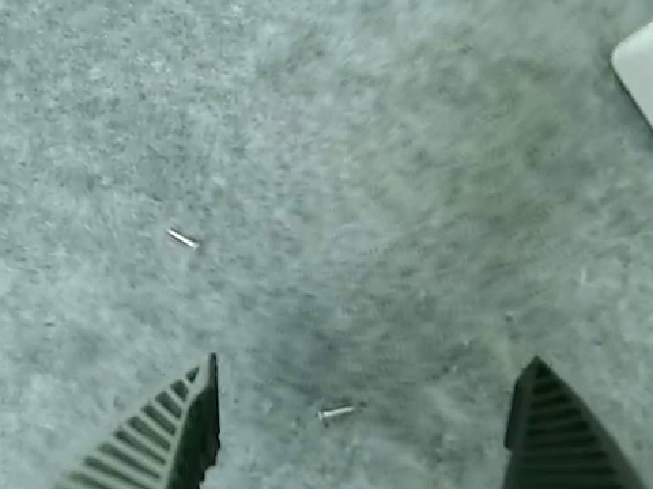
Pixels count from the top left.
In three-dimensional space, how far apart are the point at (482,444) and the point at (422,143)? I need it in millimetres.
My estimate is 74 millimetres.
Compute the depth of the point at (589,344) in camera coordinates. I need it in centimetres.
Close to 15.6 centimetres.
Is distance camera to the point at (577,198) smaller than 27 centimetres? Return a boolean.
True
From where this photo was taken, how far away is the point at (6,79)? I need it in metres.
It's 0.135 metres away.
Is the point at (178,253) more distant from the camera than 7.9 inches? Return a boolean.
False
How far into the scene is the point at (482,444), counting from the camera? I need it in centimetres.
It's about 15.2 centimetres away.
